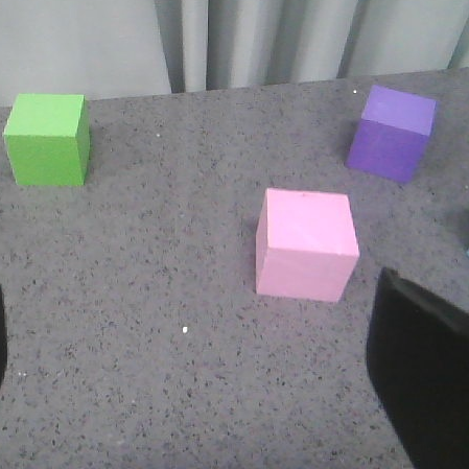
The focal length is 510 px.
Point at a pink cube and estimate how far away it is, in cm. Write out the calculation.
Position in the image: (307, 252)
Endpoints: (303, 298), (311, 192)
Span in pixels = √((311 − 303)² + (298 − 192)²) = 106 px
Physical span ≈ 8.0 cm
Distance = focal length × physical span ÷ span in pixels = 510 × 8.0 ÷ 106 = 38.5 cm
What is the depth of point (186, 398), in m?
0.334
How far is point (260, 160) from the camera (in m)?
0.504
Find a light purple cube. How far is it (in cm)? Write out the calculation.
Position in the image: (389, 145)
Endpoints: (380, 175), (404, 93)
Span in pixels = √((404 − 380)² + (175 − 93)²) = 85 px
Physical span ≈ 7.9 cm
Distance = focal length × physical span ÷ span in pixels = 510 × 7.9 ÷ 85 = 47.4 cm
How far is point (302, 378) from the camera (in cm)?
34.6
